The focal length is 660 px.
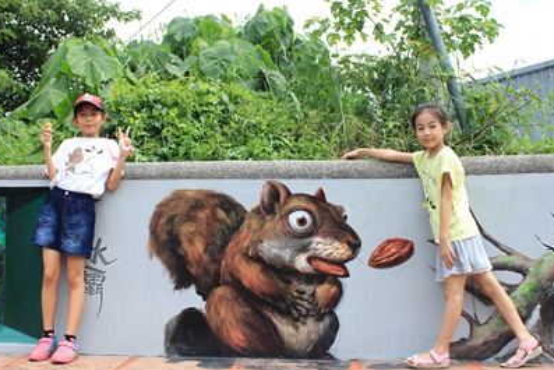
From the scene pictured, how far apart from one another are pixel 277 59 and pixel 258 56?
69cm

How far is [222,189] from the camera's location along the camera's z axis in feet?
13.4

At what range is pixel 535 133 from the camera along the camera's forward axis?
5168 millimetres

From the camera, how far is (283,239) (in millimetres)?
4041

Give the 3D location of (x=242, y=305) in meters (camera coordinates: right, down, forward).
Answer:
(-0.22, 0.74, 4.07)

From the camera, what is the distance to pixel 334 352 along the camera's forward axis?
13.0 feet

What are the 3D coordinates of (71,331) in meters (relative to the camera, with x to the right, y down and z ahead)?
(-1.26, 0.90, 4.02)

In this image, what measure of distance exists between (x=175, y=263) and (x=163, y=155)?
35.6 inches

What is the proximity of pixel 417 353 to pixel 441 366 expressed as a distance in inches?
8.7

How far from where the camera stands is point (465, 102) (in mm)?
5009

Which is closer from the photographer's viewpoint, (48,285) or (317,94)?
(48,285)

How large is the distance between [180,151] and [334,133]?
1.14m

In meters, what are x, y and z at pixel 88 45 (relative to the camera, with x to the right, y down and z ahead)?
(-1.74, -1.29, 6.10)

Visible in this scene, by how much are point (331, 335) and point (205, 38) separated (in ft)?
13.6

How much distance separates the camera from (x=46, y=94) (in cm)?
593

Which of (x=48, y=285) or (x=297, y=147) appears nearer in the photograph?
(x=48, y=285)

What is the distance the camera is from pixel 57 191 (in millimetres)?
4021

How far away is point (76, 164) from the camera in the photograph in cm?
405

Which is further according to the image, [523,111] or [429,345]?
[523,111]

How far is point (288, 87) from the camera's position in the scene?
5.91 meters

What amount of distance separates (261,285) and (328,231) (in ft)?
1.76
